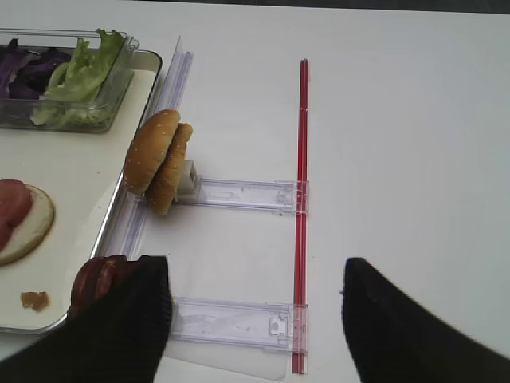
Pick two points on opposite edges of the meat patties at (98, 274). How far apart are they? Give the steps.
Real span: about 4.9 cm
Edges: (70, 300), (121, 255)
Span in the image = sqrt((121 - 70)^2 + (300 - 255)^2) = 68 px
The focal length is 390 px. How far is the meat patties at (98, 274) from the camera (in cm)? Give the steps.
Depth = focal length * real span / span in the image = 390 * 4.9 / 68 = 28.1 cm
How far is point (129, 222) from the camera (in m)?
0.389
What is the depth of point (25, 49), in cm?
49.8
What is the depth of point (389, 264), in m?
0.360
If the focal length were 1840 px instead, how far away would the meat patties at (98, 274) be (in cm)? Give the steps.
Depth = focal length * real span / span in the image = 1840 * 4.9 / 68 = 132.6 cm
